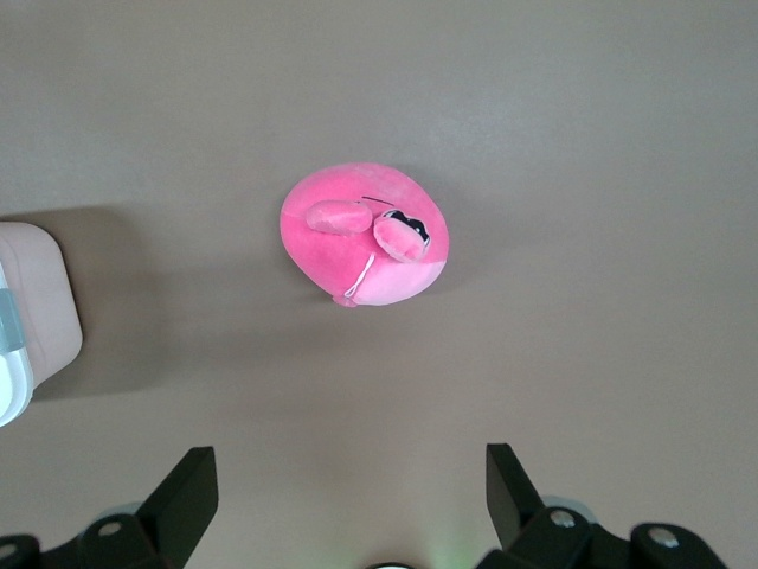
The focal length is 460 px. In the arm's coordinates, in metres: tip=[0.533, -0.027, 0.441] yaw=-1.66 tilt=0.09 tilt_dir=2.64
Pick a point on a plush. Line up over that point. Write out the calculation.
Plush: pixel (364, 231)
Going straight down, the gripper lands at: (378, 285)
Gap right in the image ≈ -0.013 m
Gap up in the image ≈ 0.055 m
Image right, in the arm's axes = (cos(yaw), sin(yaw)) = (cos(-1.66), sin(-1.66)) = (-0.089, -0.996)
Image up, in the arm's axes = (-sin(yaw), cos(yaw)) = (0.996, -0.089)
Move = gap right × image right + gap up × image up = -0.013 × (-0.089, -0.996) + 0.055 × (0.996, -0.089) = (0.056, 0.008) m
New position = tip + move = (0.533, -0.027) + (0.056, 0.008) = (0.589, -0.019) m
Length of the move = √(0.056² + 0.008²) = 0.057 m
Lined up to begin with (within 0.02 m)? 0.057 ≥ 0.02, so no
